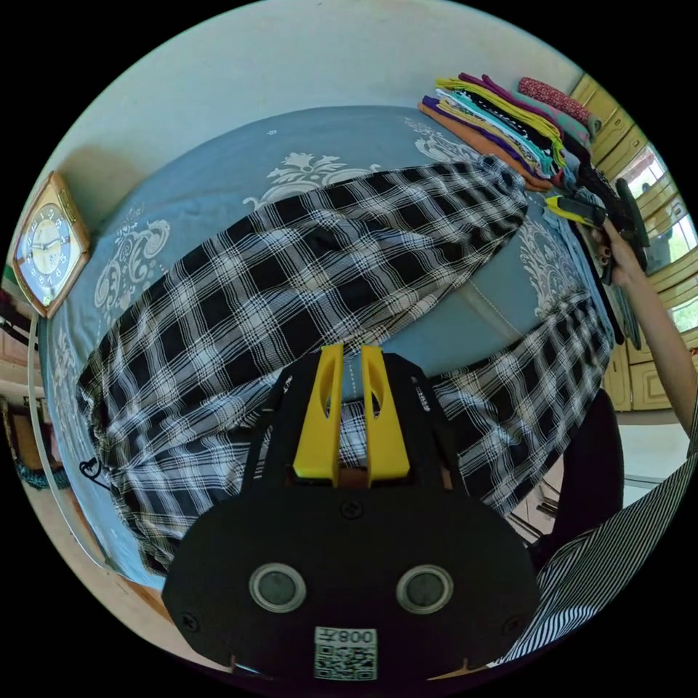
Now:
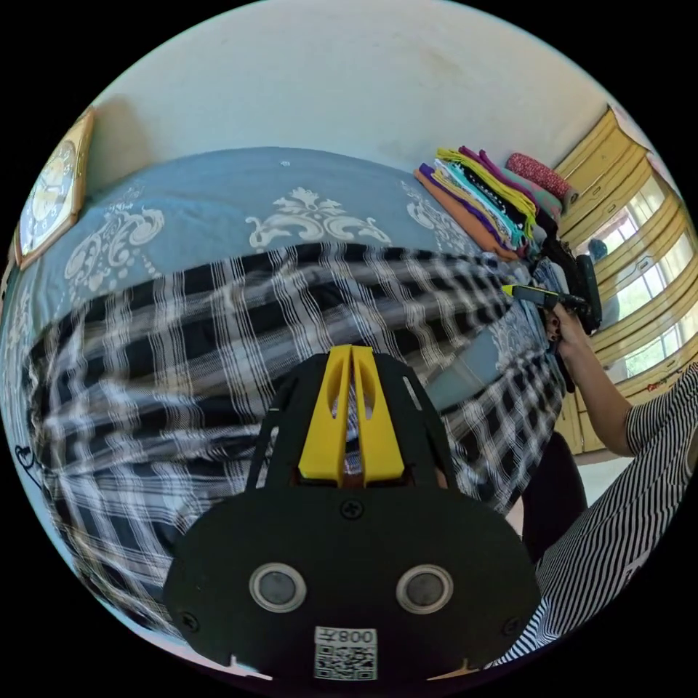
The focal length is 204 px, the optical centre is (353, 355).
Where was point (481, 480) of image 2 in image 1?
[514, 442]
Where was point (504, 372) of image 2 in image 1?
[545, 319]
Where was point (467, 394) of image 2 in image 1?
[500, 346]
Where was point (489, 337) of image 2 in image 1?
[527, 279]
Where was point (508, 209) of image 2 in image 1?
[530, 134]
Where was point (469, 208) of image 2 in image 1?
[487, 135]
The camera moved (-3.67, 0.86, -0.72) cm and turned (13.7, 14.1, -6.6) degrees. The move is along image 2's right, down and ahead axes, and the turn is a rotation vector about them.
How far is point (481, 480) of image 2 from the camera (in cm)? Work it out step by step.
Match in image 1: (514, 442)
Lens distortion: too large to triangulate
Depth ≈ 21.6 cm
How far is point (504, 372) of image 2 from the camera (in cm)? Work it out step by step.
Match in image 1: (545, 319)
Lens distortion: too large to triangulate
Depth ≈ 31.5 cm
